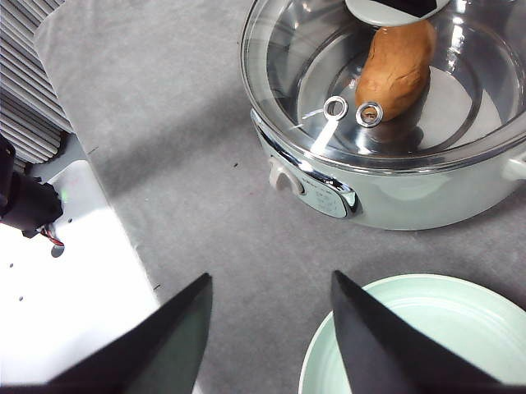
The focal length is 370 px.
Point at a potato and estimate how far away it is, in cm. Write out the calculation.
Position in the image: (393, 80)
Edge pixels: (367, 57), (427, 79)
Apparent size = √((427 − 367)² + (79 − 57)²) = 64 px
Actual size ≈ 5.2 cm
Distance from the camera = focal length × actual size / apparent size = 370 × 5.2 / 64 = 30.1 cm
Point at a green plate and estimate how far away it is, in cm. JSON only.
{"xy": [472, 320], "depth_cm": 29.7}
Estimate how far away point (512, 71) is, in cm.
30.7
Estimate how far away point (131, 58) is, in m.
0.538
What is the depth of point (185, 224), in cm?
41.4
